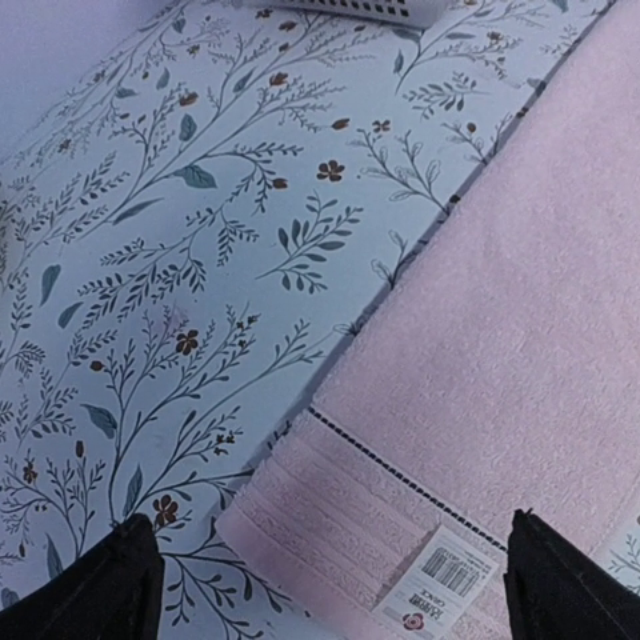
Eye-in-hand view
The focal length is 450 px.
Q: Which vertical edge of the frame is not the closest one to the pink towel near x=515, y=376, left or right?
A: Left
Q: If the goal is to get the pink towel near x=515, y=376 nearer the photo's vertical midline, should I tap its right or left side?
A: Right
